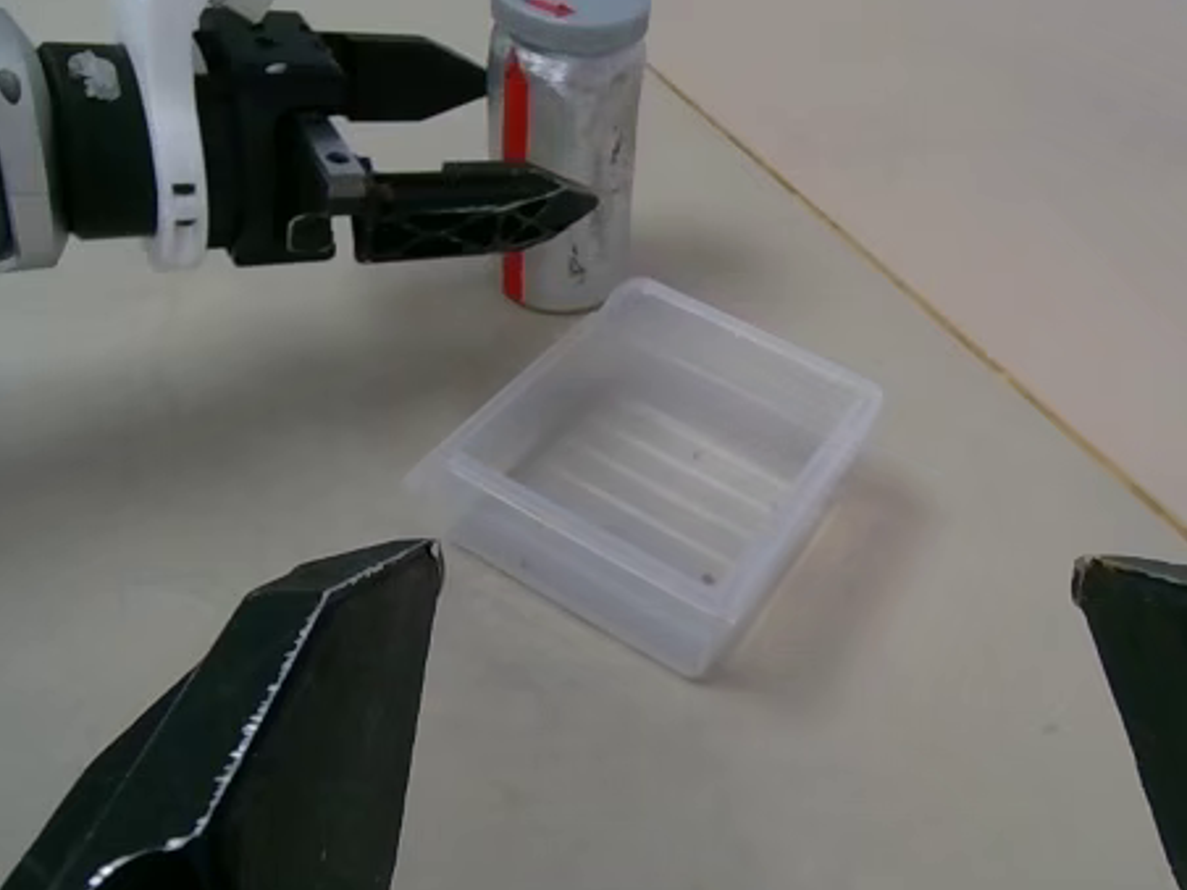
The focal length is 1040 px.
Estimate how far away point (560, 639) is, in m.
0.28
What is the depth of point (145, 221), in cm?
26.4
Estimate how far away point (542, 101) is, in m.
0.33
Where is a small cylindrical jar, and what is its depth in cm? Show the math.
Pixel: (568, 48)
Edge pixels: (492, 131), (633, 136)
Size in pixels = √((633 - 492)² + (136 - 131)²) = 141 px
True size ≈ 4.6 cm
Distance from the camera = focal length × true size / size in pixels = 1040 × 4.6 / 141 = 33.9 cm
